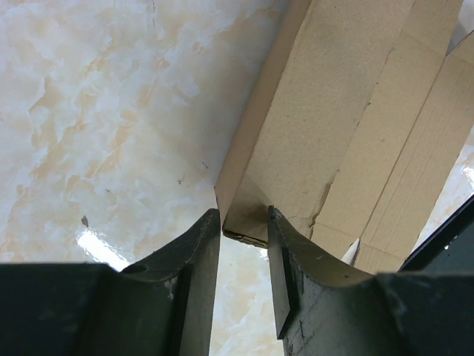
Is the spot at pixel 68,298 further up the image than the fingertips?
no
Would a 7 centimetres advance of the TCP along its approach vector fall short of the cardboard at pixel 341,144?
no
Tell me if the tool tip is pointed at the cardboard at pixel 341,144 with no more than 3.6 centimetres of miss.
no
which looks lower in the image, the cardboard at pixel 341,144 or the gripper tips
the gripper tips
